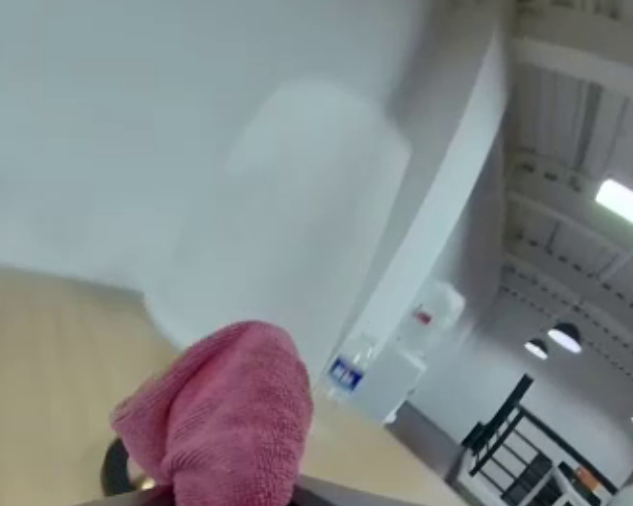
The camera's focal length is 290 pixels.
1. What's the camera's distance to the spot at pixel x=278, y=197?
105.4 cm
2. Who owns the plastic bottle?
I can't tell from the photo who owns it.
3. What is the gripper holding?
It appears to be holding a pink cloth.
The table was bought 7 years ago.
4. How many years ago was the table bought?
The table was bought 7 years ago.
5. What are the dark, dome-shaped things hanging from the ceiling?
Pendant lamps
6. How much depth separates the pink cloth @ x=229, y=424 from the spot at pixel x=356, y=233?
133.1 cm
